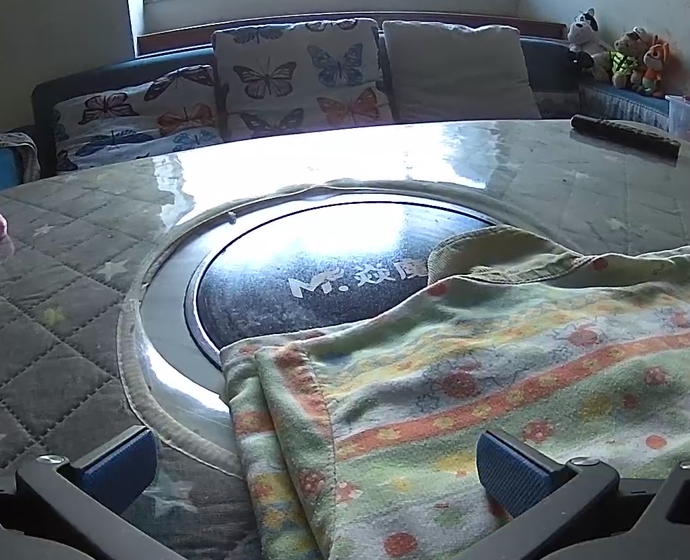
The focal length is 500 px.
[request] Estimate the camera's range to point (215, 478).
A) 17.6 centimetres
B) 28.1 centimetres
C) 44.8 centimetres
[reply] A) 17.6 centimetres
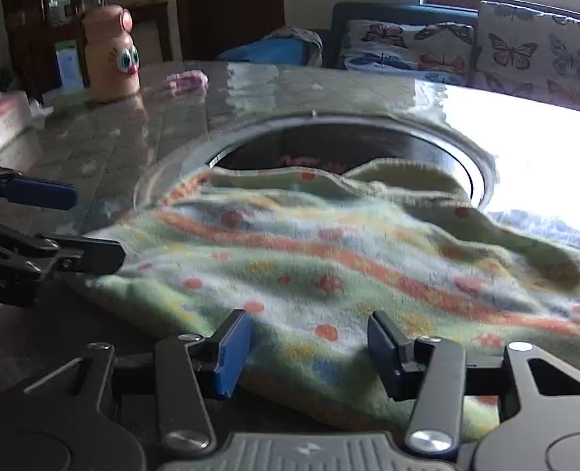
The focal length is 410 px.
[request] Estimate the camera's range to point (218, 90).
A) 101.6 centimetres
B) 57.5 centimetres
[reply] B) 57.5 centimetres
